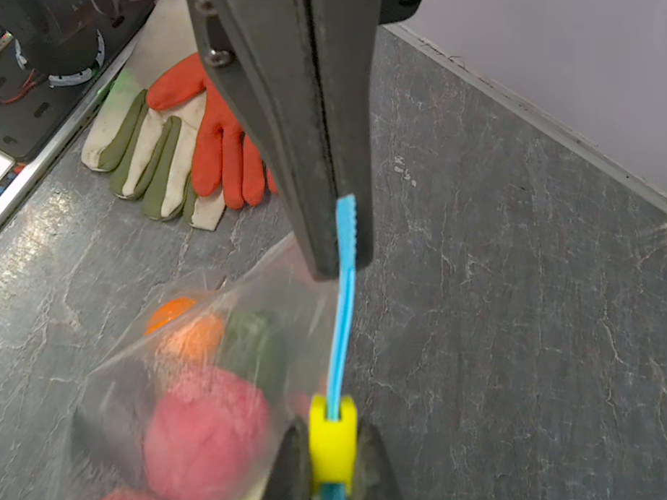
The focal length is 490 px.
How much is the distance from the yellow slider at pixel (333, 448) to pixel (276, 82)? (in inches)
Answer: 2.5 inches
Estimate the distance from the camera to the yellow slider at pixel (333, 448). (in inches)
Answer: 3.5 inches
At what distance from the camera does pixel (435, 283) appear? (in inches)
Answer: 19.7 inches
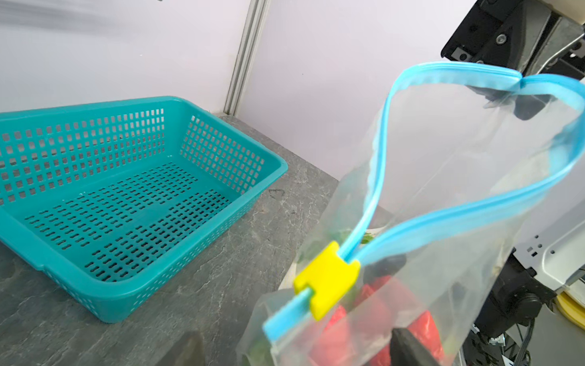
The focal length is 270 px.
How much is the distance from the teal perforated basket at pixel (102, 189) to pixel (72, 228)? (in inches)
Answer: 3.3 inches
Estimate the distance from the camera to the teal perforated basket at pixel (102, 189). (in inches)
Answer: 16.1 inches
At what distance from the camera does pixel (67, 346) appear? (in inches)
Answer: 9.7 inches
